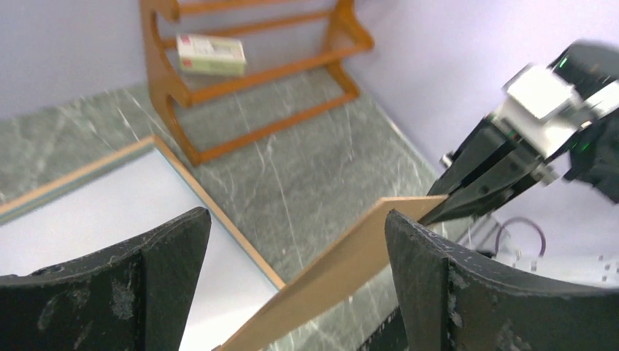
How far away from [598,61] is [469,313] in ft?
1.057

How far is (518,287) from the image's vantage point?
0.061 m

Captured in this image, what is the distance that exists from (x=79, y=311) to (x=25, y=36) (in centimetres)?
62.9

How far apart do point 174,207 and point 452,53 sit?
710 millimetres

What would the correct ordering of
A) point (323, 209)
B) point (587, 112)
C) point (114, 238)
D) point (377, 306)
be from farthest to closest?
1. point (323, 209)
2. point (377, 306)
3. point (114, 238)
4. point (587, 112)

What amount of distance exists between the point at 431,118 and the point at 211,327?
0.730m

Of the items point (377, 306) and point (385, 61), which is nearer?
point (377, 306)

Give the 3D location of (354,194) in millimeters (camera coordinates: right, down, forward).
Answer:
(107, 40, 738)

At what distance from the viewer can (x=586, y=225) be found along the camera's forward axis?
698mm

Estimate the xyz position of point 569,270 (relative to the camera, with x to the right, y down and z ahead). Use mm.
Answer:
(419, 150, 500)

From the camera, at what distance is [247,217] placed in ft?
2.048

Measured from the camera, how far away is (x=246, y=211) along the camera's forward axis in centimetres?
62.9

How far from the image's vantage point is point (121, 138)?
61.4 cm

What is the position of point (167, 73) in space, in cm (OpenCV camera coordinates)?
(-23.3, -17.1, 51.7)

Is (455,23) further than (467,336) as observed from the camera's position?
Yes

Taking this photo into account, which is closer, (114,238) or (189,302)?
(189,302)

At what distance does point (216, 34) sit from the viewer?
61.6 centimetres

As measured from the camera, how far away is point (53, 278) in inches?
2.63

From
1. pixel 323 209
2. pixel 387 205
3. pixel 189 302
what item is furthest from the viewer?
pixel 323 209

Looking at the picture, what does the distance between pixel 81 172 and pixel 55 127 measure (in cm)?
12.0

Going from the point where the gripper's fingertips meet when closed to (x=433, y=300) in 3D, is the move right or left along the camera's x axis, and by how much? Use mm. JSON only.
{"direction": "right", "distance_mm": 43}

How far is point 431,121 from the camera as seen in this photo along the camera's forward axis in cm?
86.4

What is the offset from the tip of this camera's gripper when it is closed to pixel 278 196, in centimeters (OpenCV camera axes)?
(-5.8, 2.2, 52.1)

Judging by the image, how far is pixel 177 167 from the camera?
605 millimetres

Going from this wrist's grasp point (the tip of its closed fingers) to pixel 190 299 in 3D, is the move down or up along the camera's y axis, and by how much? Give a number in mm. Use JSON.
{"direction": "down", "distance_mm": 32}

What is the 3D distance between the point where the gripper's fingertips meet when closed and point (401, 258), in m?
0.052

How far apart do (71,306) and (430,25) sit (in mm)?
869
